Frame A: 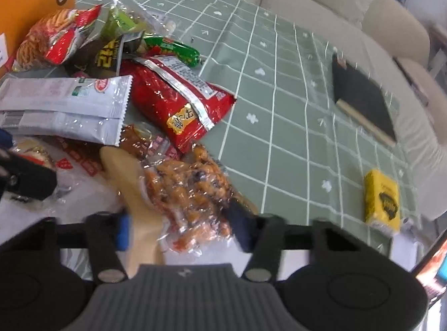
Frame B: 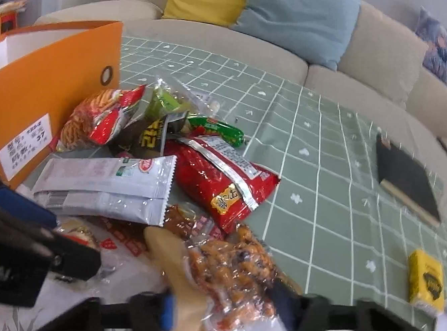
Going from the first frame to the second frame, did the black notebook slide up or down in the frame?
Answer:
down
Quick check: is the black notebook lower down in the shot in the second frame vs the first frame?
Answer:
yes
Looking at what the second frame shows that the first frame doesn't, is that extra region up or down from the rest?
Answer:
up
